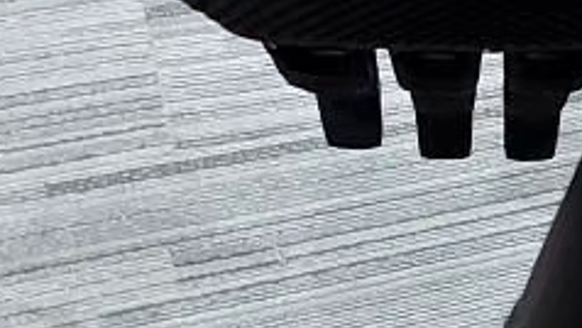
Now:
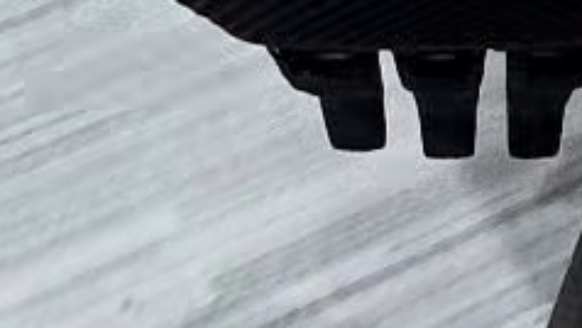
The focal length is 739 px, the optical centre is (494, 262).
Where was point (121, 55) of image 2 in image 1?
[443, 184]
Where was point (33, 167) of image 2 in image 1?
[344, 274]
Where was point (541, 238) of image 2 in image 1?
out of view
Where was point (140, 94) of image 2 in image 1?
[453, 226]
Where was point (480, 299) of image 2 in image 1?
out of view
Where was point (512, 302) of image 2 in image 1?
out of view
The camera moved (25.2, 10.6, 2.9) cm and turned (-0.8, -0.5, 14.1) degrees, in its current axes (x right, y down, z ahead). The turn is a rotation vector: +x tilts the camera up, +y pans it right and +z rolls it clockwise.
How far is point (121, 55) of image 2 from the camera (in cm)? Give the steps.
Match in image 1: (443, 184)
Lens distortion: small
With the camera's turn undone = (443, 184) rotated by (0.8, 0.5, -14.1) degrees = (431, 188)
Shift in x = 431 - 121 = 310 px
Pixels from centre = 431 - 494 = -63 px
Depth = (focal length * move right - pixels from centre * move ahead) / shift = (739 * 25.2 - (-63) * 2.9) / 310 = (18622.8 - (-182.7)) / 310 = 18805.5 / 310 = 60.7 cm
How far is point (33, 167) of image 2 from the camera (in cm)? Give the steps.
Match in image 1: (344, 274)
Lens distortion: small
With the camera's turn undone = (344, 274) rotated by (0.8, 0.5, -14.1) degrees = (357, 299)
Shift in x = 357 - 33 = 324 px
Pixels from centre = 357 - 494 = -137 px
Depth = (focal length * move right - pixels from centre * move ahead) / shift = (739 * 25.2 - (-137) * 2.9) / 324 = (18622.8 - (-397.3)) / 324 = 19020.1 / 324 = 58.7 cm
